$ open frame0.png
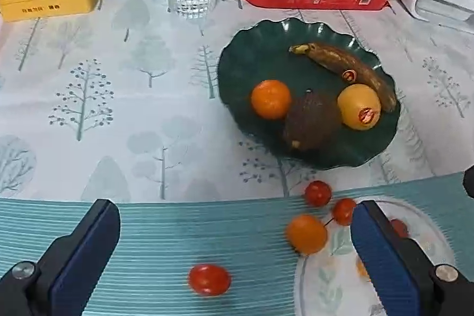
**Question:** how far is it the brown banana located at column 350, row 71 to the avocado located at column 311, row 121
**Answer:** About 5.1 inches

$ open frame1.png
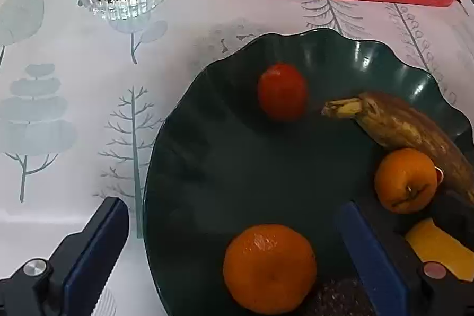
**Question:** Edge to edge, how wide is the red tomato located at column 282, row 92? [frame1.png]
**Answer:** About 1.2 inches

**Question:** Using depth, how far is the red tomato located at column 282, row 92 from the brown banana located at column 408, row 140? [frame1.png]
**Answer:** About 3.5 inches

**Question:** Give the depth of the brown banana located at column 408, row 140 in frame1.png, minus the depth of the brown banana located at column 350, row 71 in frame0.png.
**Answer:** -8.9 inches

